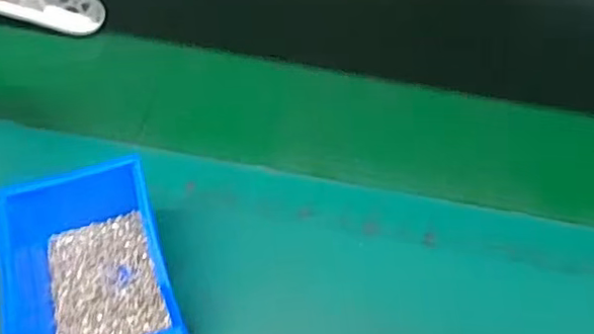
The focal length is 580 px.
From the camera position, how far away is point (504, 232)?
19.11 inches

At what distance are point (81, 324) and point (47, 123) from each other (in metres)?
0.204

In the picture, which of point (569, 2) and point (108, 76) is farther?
point (569, 2)

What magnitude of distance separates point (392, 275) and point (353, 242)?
4.4cm

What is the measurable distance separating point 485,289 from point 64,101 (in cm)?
42.2

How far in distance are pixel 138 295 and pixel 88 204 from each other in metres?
0.094

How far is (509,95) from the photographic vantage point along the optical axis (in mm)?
975

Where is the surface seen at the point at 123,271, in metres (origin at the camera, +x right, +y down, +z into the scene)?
(-0.136, 0.085, 0.483)

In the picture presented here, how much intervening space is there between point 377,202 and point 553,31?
0.543 metres

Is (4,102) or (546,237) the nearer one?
(546,237)

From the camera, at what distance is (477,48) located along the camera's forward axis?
100.1cm

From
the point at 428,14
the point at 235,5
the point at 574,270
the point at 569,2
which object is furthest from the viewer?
the point at 235,5

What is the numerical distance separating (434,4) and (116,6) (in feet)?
1.846

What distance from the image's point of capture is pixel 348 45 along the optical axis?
1157 mm

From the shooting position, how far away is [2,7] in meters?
0.629

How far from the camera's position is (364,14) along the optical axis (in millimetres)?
1120

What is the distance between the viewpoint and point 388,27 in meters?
1.106

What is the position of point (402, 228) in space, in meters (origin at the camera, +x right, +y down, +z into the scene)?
(0.093, 0.053, 0.493)

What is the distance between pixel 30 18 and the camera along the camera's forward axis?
63.4 cm

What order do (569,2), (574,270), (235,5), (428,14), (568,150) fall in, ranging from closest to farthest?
1. (574,270)
2. (568,150)
3. (569,2)
4. (428,14)
5. (235,5)

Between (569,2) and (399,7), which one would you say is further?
(399,7)

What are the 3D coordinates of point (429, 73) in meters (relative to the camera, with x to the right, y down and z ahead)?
(0.256, -0.176, 1.091)

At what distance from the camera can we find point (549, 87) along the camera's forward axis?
900 mm
